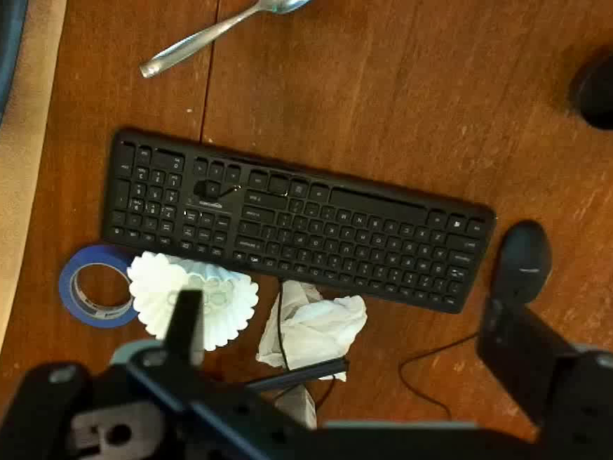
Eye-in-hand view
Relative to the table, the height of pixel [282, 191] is 0.02 meters.
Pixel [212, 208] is 0.02 meters above the table.
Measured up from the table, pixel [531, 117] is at 0.00 meters.
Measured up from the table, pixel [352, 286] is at 0.02 meters.
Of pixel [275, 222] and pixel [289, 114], pixel [275, 222] is higher.
